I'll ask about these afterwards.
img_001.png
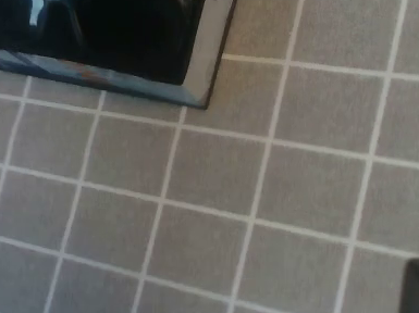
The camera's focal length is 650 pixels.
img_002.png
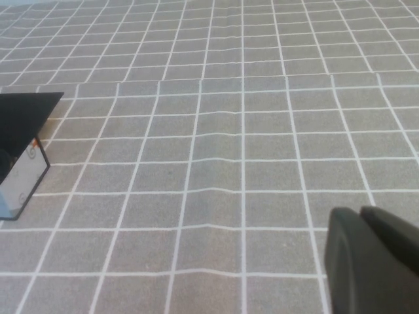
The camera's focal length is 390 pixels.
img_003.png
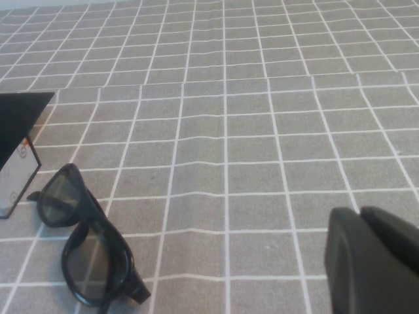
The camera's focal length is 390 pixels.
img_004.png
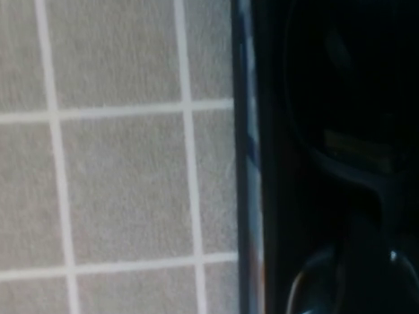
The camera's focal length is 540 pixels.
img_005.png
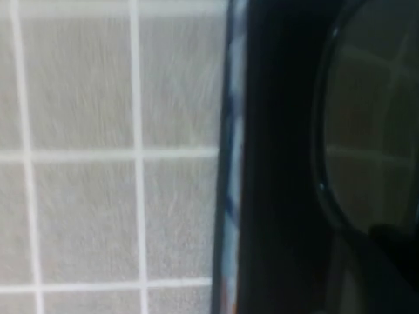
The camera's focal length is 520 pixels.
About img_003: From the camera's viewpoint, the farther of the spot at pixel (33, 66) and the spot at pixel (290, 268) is the spot at pixel (33, 66).
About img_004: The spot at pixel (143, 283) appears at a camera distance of 173 mm.
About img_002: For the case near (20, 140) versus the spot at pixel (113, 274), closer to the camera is the spot at pixel (113, 274).
